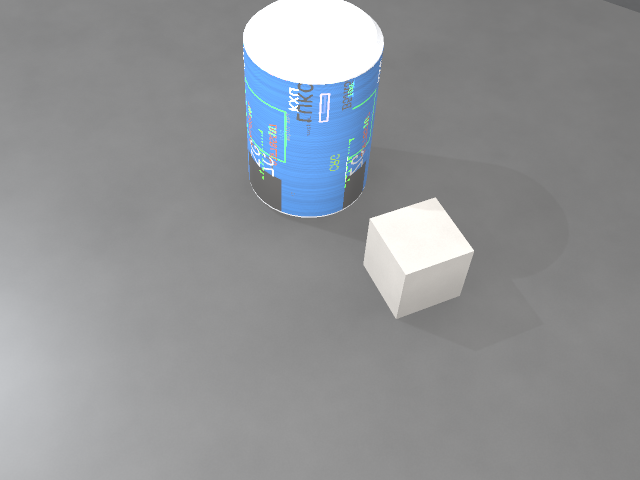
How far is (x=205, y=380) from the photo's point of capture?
388 mm

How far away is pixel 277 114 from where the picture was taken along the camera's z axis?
15.64 inches

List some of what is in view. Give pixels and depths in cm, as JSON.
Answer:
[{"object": "can", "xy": [310, 103], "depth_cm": 38.5}]

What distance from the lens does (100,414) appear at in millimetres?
373

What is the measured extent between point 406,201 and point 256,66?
0.14 meters

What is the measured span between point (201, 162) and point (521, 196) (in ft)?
0.67

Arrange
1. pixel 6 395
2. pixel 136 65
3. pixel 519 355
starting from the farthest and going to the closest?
1. pixel 136 65
2. pixel 519 355
3. pixel 6 395

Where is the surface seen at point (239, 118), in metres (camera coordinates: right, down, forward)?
(-0.054, -0.082, 0.513)

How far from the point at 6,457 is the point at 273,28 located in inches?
9.80

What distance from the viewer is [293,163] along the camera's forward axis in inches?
16.54

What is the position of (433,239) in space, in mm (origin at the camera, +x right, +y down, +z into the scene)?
(60, 0, 400)

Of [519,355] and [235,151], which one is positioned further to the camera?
[235,151]

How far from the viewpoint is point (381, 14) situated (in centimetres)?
59.6

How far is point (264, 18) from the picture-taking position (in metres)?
0.40

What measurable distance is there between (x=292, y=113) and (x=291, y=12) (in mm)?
58

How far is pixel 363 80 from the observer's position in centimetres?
38.7

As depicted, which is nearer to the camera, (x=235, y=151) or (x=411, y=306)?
(x=411, y=306)

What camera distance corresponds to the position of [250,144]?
0.44 m
